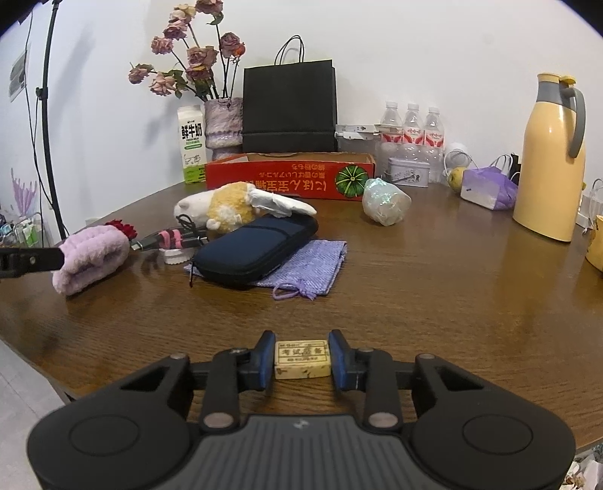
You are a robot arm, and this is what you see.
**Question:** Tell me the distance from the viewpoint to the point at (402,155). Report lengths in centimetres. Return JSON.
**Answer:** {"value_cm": 68.4}

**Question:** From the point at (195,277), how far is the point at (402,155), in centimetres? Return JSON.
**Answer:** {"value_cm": 65.7}

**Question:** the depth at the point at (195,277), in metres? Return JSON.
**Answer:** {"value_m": 0.250}

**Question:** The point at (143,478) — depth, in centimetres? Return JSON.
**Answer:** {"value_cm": 3.4}

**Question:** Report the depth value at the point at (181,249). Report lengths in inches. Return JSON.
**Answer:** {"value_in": 10.7}

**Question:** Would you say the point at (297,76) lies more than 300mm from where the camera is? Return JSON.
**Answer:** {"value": true}

